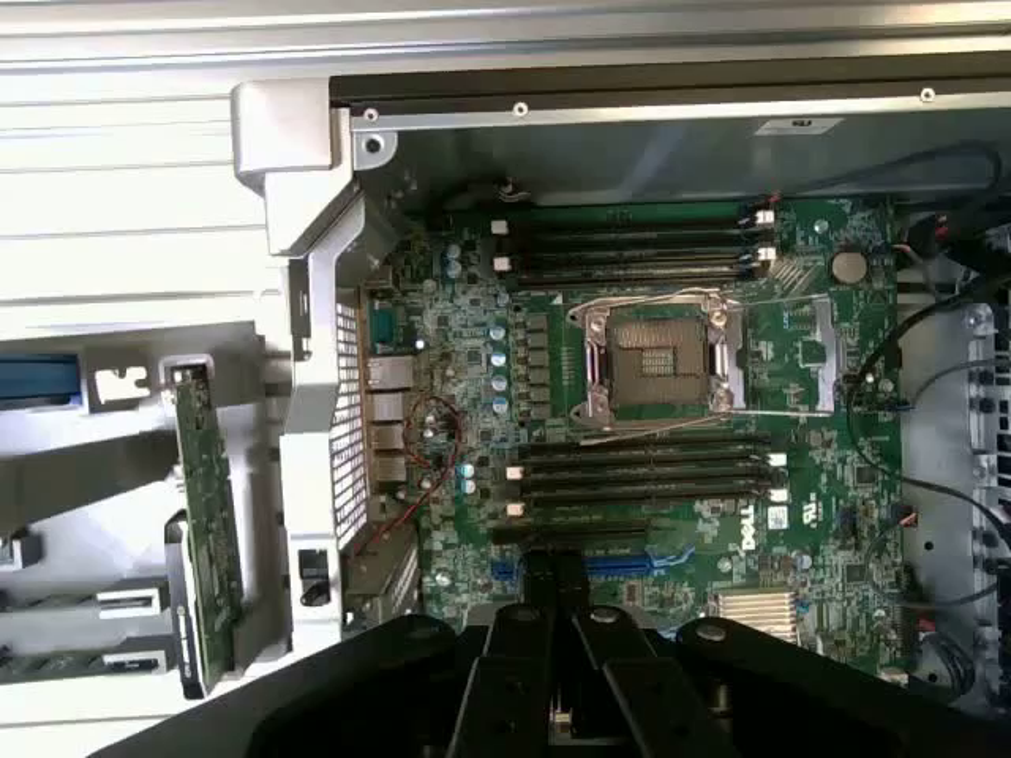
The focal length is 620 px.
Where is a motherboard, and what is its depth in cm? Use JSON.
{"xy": [612, 382], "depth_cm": 35.5}
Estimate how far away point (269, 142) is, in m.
0.206
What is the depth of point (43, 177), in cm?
37.1
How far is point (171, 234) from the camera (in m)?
0.372
